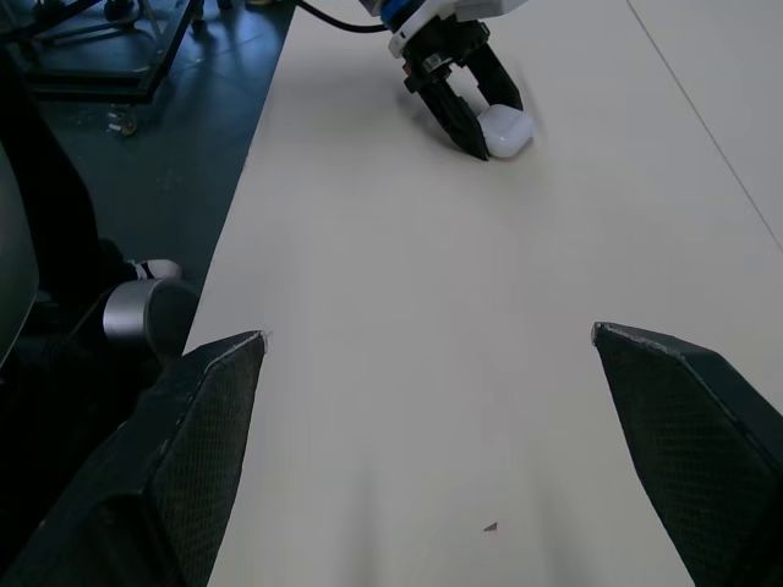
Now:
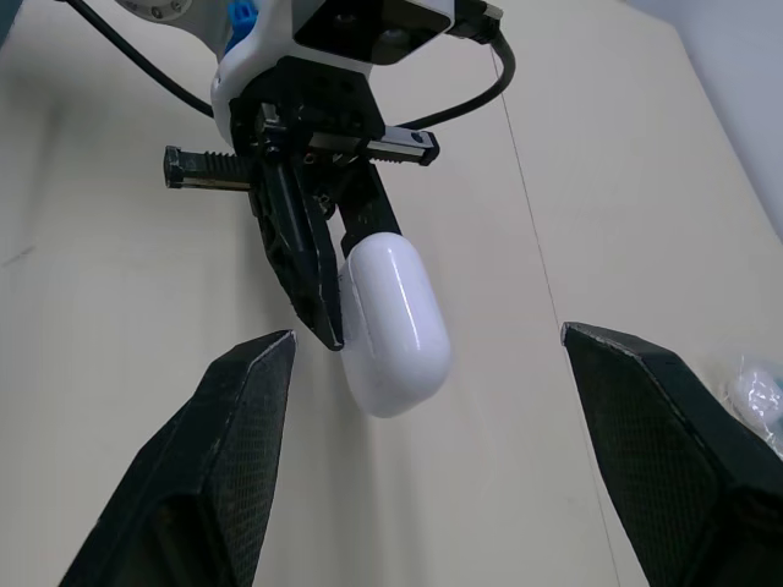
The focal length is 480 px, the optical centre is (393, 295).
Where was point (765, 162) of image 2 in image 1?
out of view
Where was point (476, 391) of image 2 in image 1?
hidden
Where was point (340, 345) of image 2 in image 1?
on the gripper
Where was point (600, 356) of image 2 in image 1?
on the gripper
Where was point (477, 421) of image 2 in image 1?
hidden
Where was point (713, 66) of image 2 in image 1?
out of view
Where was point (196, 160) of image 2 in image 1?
moved
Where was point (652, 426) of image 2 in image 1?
on the gripper
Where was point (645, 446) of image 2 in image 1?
on the gripper
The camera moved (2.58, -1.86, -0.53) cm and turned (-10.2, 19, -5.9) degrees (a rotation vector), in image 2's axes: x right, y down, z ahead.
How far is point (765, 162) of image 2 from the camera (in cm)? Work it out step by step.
In image 1: out of view, so can't triangulate
Estimated depth ≈ 60.4 cm
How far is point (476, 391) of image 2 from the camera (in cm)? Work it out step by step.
In image 1: hidden, so can't triangulate
Estimated depth ≈ 31.3 cm
